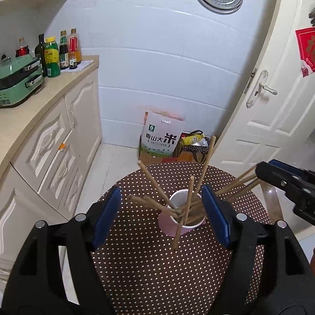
- Is it the surface at column 108, row 124 or the white rice sack at column 162, row 135 that's farther from the camera?
- The surface at column 108, row 124.
- i need the depth for the surface at column 235, row 225
Report lengths in m.
- 0.073 meters.
- How far is it from the surface at column 113, row 113 over to the white rice sack at column 162, row 135 in m?
- 0.428 meters.
- Tell me if the surface at column 113, row 113 is beyond 0.62 meters from the camera. Reply YES or NO.
- YES.
- Depth to the surface at column 47, row 85, please. Report lengths in m.
- 0.507 meters.
- Looking at this photo, what's the depth of the surface at column 176, row 157 in m?
- 1.169 meters.
